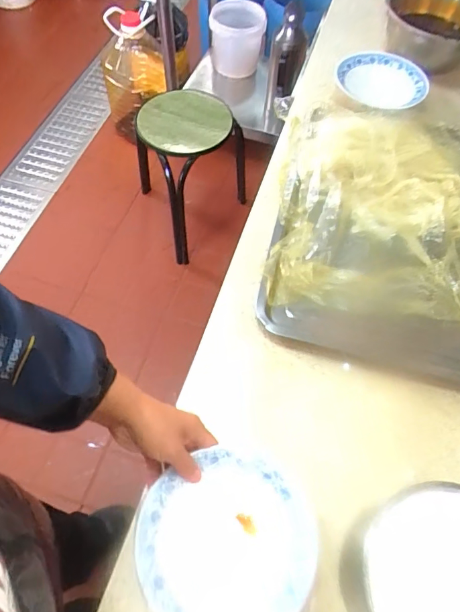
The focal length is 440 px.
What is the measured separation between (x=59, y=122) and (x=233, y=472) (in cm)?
198.2

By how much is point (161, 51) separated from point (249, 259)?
1459 millimetres

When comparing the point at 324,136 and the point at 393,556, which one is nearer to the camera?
the point at 393,556

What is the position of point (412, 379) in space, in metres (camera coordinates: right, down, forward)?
(0.230, 0.094, 0.551)

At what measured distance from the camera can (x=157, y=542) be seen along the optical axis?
417mm

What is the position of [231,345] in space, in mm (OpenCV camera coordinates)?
(2, 51, 568)

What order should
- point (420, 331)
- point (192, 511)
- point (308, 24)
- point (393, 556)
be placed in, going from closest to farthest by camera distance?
1. point (393, 556)
2. point (192, 511)
3. point (420, 331)
4. point (308, 24)

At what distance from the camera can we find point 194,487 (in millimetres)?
442

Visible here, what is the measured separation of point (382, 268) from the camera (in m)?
0.616

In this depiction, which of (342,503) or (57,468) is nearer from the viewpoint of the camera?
(342,503)

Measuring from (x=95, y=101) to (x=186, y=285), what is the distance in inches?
42.42

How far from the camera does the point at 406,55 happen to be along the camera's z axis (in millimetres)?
873

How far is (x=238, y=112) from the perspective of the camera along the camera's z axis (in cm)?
184.1

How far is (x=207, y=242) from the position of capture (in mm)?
1521

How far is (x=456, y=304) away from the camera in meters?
0.590

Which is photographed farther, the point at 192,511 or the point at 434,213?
the point at 434,213

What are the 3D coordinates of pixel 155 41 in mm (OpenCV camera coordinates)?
(-279, -986, 1623)

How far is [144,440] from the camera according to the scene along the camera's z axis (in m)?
0.412

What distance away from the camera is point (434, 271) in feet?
2.009

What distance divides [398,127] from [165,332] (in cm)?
115.2

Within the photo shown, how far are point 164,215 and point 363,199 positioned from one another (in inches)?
40.49

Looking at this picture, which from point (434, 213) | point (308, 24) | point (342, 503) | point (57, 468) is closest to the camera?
point (342, 503)

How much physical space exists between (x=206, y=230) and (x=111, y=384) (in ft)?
3.816
